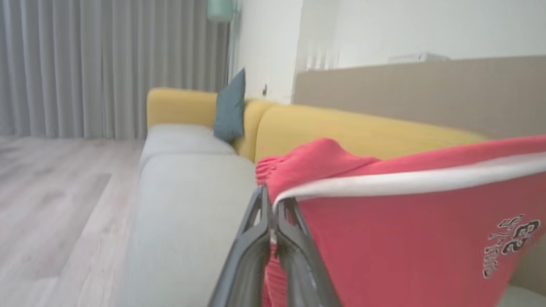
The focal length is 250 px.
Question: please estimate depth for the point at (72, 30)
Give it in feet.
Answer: 9.0

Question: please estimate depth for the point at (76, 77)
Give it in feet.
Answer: 9.4

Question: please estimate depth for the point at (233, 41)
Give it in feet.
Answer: 10.8

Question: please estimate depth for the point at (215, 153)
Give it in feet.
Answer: 4.9

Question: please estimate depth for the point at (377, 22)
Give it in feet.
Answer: 4.8

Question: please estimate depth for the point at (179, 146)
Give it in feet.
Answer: 5.0

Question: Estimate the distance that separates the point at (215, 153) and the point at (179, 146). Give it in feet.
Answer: 0.8

